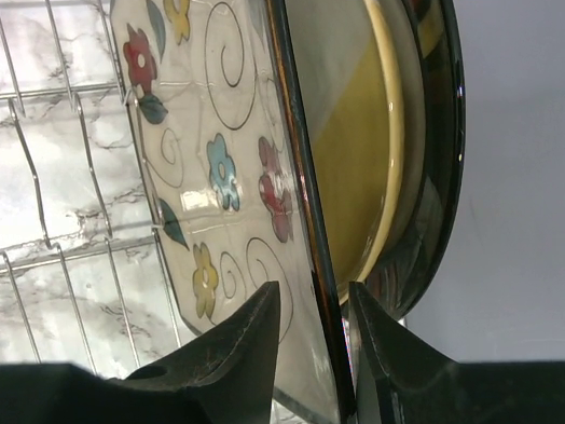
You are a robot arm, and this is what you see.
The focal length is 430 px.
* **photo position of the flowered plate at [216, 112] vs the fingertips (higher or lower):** Higher.
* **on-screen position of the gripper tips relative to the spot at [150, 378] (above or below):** Above.
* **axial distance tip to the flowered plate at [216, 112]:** 7.6 cm.
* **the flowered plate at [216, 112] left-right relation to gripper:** Left.
